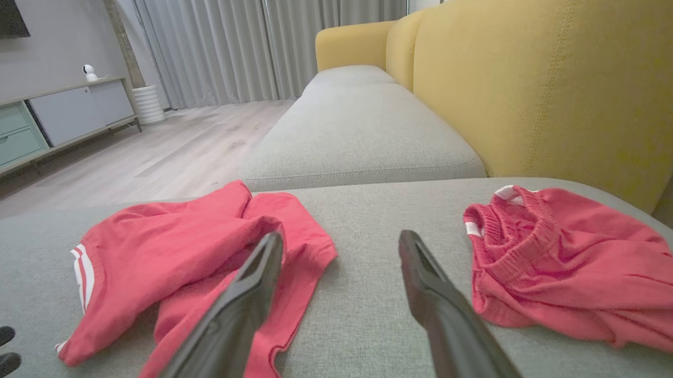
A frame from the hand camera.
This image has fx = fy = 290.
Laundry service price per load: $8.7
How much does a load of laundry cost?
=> A load of laundry costs $8.7.
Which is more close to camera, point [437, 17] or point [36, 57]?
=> Point [437, 17] is nearer.
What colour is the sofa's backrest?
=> Mustard yellow
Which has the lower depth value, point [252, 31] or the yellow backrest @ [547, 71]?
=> It looks like the yellow backrest @ [547, 71] is nearer.
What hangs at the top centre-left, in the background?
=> Grey curtains
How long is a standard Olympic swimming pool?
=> 50 metres
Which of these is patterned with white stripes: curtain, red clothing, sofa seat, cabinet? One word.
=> Clothing
